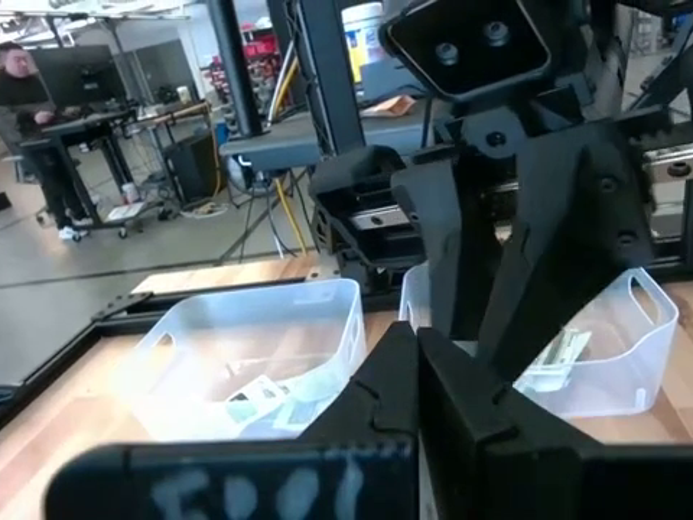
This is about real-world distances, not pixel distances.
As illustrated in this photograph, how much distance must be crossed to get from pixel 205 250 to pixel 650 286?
326.4 centimetres

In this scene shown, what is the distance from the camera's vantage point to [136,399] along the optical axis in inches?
14.91

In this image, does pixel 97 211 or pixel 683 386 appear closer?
pixel 683 386

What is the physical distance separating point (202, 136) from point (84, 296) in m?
1.86

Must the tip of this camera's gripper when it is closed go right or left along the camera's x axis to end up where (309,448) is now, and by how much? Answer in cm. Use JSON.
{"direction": "left", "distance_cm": 2.0}

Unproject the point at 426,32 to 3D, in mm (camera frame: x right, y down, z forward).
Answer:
(26, -73, 149)

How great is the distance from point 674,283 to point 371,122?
556 millimetres

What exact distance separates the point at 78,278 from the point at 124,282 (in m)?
0.51

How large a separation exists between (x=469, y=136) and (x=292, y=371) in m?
0.35

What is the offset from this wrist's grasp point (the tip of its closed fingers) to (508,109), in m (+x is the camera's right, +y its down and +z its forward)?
(0.039, -0.073, 0.052)

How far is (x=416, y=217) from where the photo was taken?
0.583 ft

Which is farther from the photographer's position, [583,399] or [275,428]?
[275,428]

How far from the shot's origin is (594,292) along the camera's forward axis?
0.485 feet

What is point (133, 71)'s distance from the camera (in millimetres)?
4131

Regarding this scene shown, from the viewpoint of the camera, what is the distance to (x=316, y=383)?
0.34m

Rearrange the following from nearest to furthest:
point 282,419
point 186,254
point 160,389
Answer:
point 282,419 → point 160,389 → point 186,254

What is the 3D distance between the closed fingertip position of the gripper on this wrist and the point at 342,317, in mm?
377

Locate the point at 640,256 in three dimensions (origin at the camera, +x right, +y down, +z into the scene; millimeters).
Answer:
(96, -1, 146)

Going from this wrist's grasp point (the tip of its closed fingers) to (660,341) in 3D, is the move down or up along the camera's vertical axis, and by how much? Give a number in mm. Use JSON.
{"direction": "down", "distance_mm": 35}

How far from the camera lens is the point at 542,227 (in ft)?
0.44

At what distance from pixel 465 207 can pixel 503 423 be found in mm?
110

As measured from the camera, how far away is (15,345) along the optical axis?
263.8cm

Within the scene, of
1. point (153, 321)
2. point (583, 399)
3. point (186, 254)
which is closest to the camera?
point (583, 399)

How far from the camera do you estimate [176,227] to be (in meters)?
4.01

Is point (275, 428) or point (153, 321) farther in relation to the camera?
point (153, 321)

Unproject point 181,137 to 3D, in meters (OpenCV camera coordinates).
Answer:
(-1.545, -1.147, 4.508)

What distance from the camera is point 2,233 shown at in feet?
16.25
